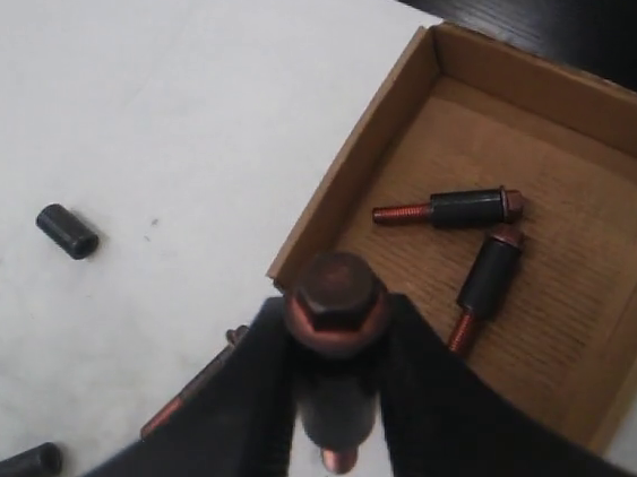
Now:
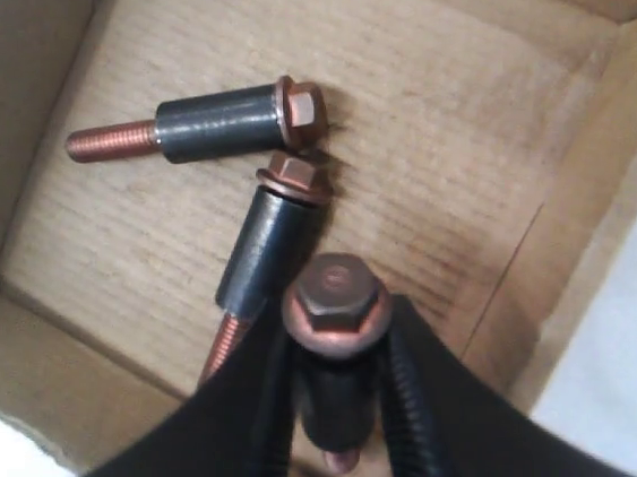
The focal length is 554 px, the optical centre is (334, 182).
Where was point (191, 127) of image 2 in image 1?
[452, 206]
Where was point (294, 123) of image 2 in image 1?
[510, 208]
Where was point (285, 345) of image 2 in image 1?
on the gripper
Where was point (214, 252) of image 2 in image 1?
[447, 282]
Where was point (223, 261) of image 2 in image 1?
[453, 286]
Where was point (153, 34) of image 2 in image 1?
[418, 163]
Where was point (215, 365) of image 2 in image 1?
[453, 344]
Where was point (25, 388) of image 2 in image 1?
hidden
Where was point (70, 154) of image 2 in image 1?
[374, 218]
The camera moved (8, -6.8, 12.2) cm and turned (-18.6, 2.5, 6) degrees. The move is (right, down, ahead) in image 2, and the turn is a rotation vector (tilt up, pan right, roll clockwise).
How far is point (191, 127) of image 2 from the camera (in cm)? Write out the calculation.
Same point in image 1: (452, 206)
Lens distortion: small
Corrected for the turn = (452, 206) rotated by (18.6, -2.5, -6) degrees = (424, 11)
Shift in x = 424 - 191 = 233 px
Pixels from centre = 424 - 334 = 90 px
Depth = (focal length · move right - pixels from centre · move ahead) / shift = (554 · 8 - 90 · 12.2) / 233 = (4432 - 1098) / 233 = 3334 / 233 = 14.3 cm
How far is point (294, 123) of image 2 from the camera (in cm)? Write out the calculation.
Same point in image 1: (510, 208)
Lens distortion: small
Corrected for the turn = (510, 208) rotated by (18.6, -2.5, -6) degrees = (483, 7)
Shift in x = 483 - 294 = 189 px
Pixels from centre = 483 - 334 = 149 px
Depth = (focal length · move right - pixels from centre · move ahead) / shift = (554 · 8 - 149 · 12.2) / 189 = (4432 - 1817.8) / 189 = 2614.2 / 189 = 13.8 cm
